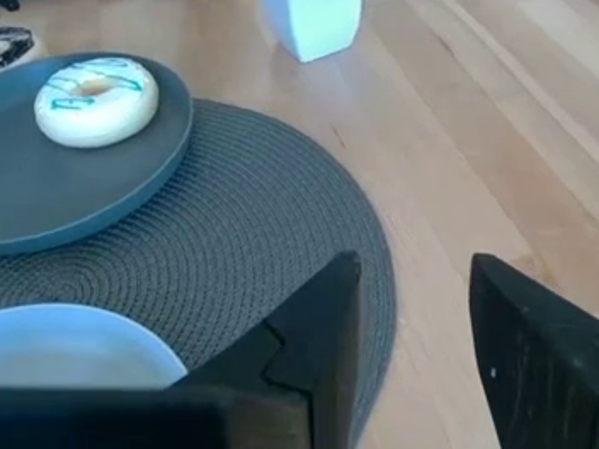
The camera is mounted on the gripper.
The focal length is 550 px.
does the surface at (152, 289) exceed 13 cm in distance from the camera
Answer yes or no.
Yes
